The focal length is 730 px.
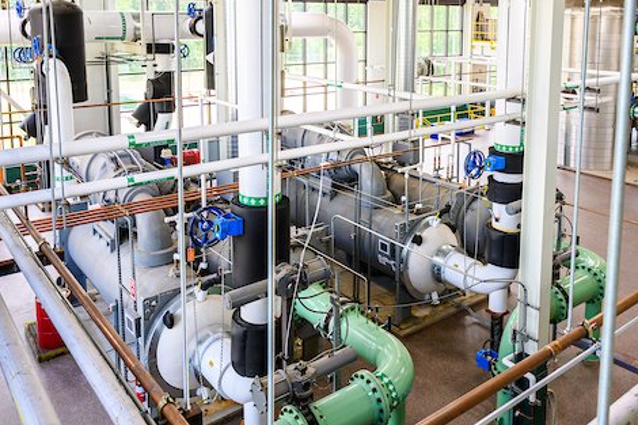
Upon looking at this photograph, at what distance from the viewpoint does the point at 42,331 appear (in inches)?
245

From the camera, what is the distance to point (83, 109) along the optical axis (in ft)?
37.2

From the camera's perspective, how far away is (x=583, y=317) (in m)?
6.77

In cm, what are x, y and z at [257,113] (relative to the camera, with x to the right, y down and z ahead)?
(-30, -49, 362)

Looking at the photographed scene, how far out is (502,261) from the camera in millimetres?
5047

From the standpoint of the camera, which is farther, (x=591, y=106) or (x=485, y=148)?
(x=485, y=148)

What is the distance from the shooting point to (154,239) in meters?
5.36

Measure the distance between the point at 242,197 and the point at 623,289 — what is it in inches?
197

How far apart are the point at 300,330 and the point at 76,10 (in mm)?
2778

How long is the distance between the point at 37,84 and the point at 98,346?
372cm

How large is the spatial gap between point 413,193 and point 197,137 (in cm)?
458

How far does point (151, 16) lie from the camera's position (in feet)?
27.9

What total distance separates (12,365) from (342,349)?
244 cm

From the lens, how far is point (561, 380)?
18.6ft

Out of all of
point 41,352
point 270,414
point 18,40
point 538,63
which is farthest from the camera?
point 18,40

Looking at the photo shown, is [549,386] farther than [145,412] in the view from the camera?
Yes

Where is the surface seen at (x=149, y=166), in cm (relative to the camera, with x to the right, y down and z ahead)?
(-161, -44, 703)

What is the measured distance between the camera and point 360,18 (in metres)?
14.3

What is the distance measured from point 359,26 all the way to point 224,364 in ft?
36.3

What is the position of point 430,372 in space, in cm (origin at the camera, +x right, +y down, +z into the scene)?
(91, 130, 588)

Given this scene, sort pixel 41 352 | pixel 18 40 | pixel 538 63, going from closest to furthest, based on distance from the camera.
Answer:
pixel 538 63 → pixel 41 352 → pixel 18 40

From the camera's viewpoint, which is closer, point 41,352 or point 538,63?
point 538,63

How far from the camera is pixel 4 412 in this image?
537 cm
